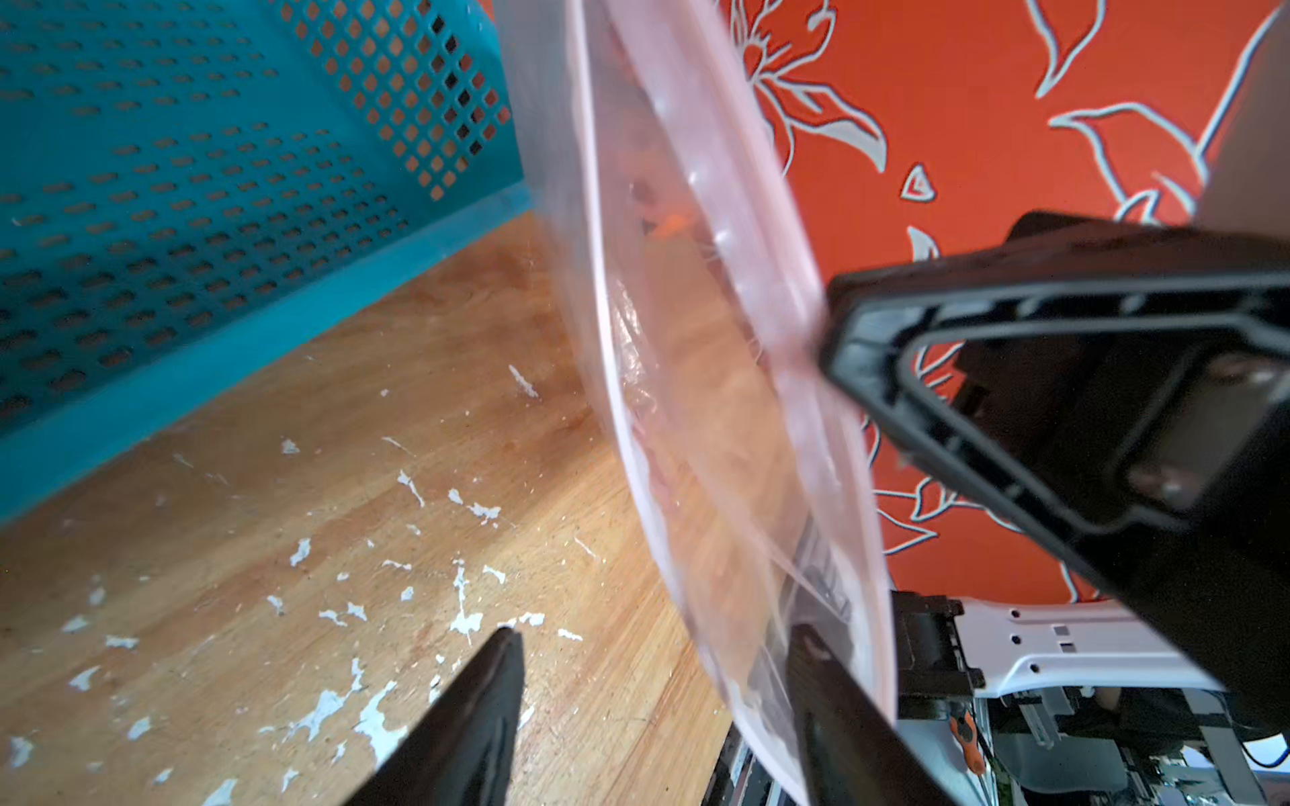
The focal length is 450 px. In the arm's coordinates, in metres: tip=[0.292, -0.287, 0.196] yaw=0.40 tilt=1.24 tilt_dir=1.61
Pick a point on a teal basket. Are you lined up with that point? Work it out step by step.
Teal basket: at (252, 158)
Going straight down, the gripper lands at: (362, 689)
Gap right in the picture ~ -0.132 m
Gap up in the picture ~ 0.217 m
Picture right, in the arm's axes = (cos(yaw), sin(yaw)) = (cos(0.40), sin(0.40)) = (0.921, 0.389)
Picture up, in the arm's axes = (-sin(yaw), cos(yaw)) = (-0.389, 0.921)
Move = gap right * picture right + gap up * picture up = -0.132 * (0.921, 0.389) + 0.217 * (-0.389, 0.921) = (-0.206, 0.149) m
New position = tip + move = (0.292, -0.287) + (-0.206, 0.149) = (0.086, -0.138) m
Length of the move = sqrt((-0.206)**2 + 0.149**2) = 0.254 m
Lined up (within 0.02 m)? 0.254 >= 0.02, so no
